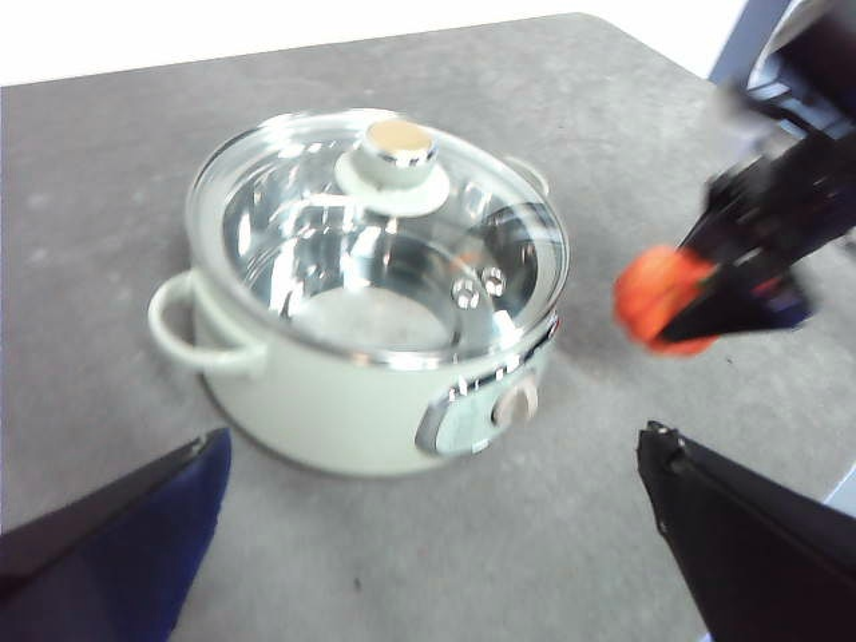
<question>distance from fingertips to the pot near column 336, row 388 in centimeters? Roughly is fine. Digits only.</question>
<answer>20</answer>
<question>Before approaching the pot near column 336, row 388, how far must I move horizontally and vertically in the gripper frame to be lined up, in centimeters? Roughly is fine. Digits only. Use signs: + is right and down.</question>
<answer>(-5, 7)</answer>
